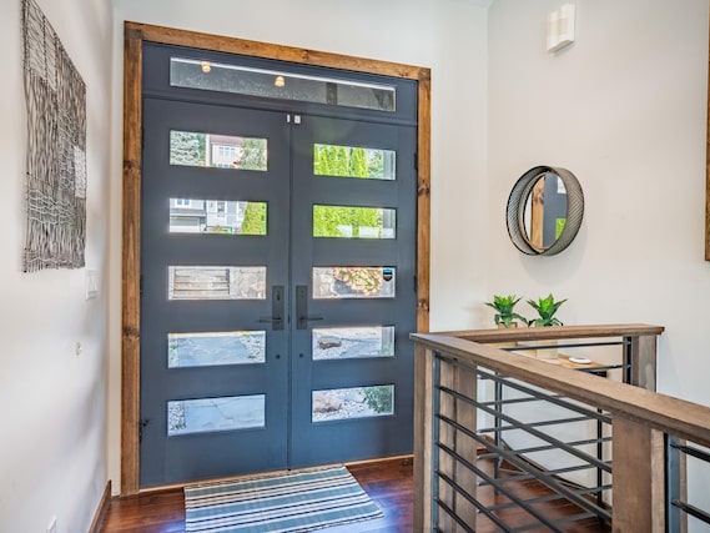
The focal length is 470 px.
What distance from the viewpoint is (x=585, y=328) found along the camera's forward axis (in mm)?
1963

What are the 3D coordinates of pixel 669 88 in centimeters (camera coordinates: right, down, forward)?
(145, -82, 219)

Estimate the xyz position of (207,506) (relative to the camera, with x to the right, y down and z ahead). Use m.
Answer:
(-0.79, 1.29, 2.51)

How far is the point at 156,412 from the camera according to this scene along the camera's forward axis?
108 inches

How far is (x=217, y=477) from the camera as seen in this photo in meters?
2.82

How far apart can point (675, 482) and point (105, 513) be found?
2.58 meters

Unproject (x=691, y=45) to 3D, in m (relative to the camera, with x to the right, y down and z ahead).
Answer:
(1.49, -0.97, 2.09)

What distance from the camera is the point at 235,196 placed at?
2874 millimetres

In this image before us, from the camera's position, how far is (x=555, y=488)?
1220 mm

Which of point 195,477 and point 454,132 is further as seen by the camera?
point 454,132

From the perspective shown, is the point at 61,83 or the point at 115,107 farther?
the point at 115,107

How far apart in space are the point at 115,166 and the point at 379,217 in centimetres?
164

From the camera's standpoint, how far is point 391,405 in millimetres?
3236

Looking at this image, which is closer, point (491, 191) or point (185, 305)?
point (185, 305)

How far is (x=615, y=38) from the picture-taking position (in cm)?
249

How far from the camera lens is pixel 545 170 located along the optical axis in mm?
2823

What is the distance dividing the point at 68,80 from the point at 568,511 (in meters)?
3.01

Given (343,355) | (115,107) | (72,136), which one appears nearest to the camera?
(72,136)

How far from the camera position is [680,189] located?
2.13m

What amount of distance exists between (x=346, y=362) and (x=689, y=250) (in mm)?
1973

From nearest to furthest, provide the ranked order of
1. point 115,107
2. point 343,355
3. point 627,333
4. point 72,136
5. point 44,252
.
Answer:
point 44,252
point 72,136
point 627,333
point 115,107
point 343,355

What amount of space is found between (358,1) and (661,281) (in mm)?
2499

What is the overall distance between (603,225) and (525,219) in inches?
21.3
